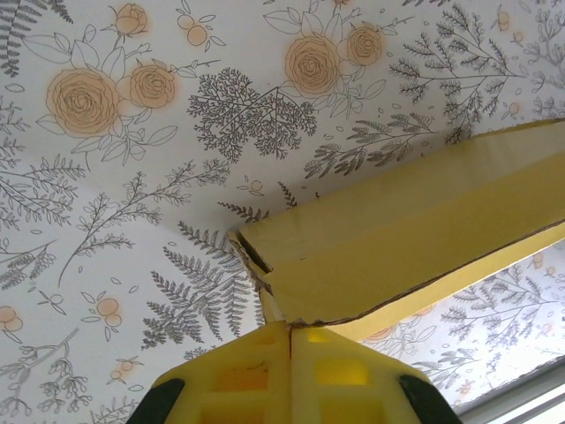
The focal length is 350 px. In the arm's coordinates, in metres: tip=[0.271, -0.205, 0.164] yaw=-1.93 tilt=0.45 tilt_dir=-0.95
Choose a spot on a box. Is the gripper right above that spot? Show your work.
Box: at (351, 261)
Where the gripper would land: (237, 249)
Offset right in the image ≈ 0.021 m
Offset up in the image ≈ 0.019 m (measured parallel to the ground, though from here the point appears below the landing spot)
Image right, in the arm's axes = (cos(yaw), sin(yaw)) = (cos(-1.93), sin(-1.93)) = (-0.352, -0.936)
Image up, in the arm's axes = (-sin(yaw), cos(yaw)) = (0.936, -0.352)
Move = offset right × image right + offset up × image up = 0.021 × (-0.352, -0.936) + 0.019 × (0.936, -0.352) = (0.010, -0.026) m
Target = tip + move = (0.271, -0.205) + (0.010, -0.026) = (0.281, -0.231) m
Distance to move = √(0.010² + (-0.026)²) = 0.028 m
Lined up (within 0.02 m)? 0.028 ≥ 0.02, so no
